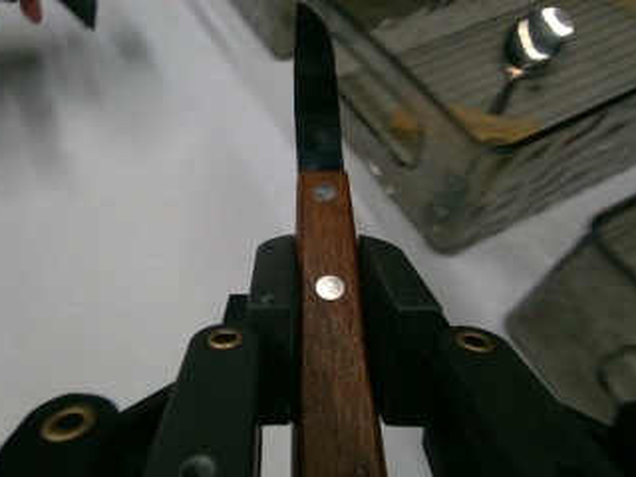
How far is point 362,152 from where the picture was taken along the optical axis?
246mm

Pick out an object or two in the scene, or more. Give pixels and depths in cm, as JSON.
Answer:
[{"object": "shiny metal spoon", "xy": [533, 36], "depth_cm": 28.2}]

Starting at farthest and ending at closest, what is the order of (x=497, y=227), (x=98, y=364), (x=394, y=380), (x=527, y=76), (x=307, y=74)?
(x=527, y=76)
(x=497, y=227)
(x=98, y=364)
(x=307, y=74)
(x=394, y=380)

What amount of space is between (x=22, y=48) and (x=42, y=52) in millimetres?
21

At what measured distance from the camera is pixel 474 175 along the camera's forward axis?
0.563 ft

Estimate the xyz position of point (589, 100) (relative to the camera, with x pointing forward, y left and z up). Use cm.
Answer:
(27.8, -16.5, 8.5)

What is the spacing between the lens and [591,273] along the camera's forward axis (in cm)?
14.3

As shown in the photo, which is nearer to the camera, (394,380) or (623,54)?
(394,380)

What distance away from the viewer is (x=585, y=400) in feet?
0.567

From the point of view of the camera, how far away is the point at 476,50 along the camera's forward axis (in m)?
0.309

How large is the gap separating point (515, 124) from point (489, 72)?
59mm

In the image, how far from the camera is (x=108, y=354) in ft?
0.633

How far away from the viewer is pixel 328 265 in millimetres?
89

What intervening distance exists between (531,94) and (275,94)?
0.163 meters

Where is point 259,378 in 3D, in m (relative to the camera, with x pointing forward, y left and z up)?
(0.061, 0.008, -0.020)

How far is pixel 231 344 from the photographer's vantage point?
0.067m

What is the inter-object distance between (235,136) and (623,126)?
19.6 cm

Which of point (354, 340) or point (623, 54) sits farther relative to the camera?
point (623, 54)
